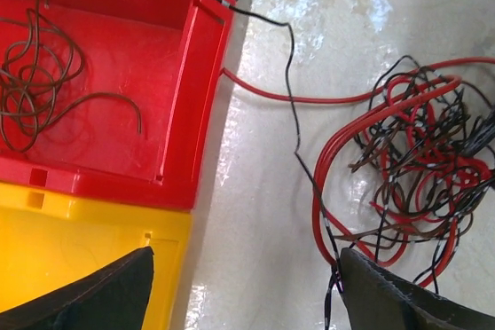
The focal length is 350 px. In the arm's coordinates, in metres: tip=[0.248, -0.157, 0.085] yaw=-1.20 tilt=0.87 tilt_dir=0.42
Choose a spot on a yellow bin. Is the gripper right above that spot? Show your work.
Yellow bin: pixel (43, 239)
Spot straight below the gripper: (257, 241)
Error right in the image: about -0.137 m
Error up in the image: about 0.001 m
Image right, in the arm's axes = (cos(yaw), sin(yaw)) = (cos(-1.20), sin(-1.20)) = (0.362, -0.932)
Image up, in the arm's axes = (-sin(yaw), cos(yaw)) = (0.932, 0.362)
Move = error right * image right + error up * image up = -0.137 * (0.362, -0.932) + 0.001 * (0.932, 0.362) = (-0.049, 0.128) m
Goal = tip + move = (0.248, -0.157) + (-0.049, 0.128) = (0.199, -0.029) m
Length of the move = sqrt((-0.049)^2 + 0.128^2) = 0.137 m
Lined up (within 0.02 m)? 0.137 >= 0.02, so no
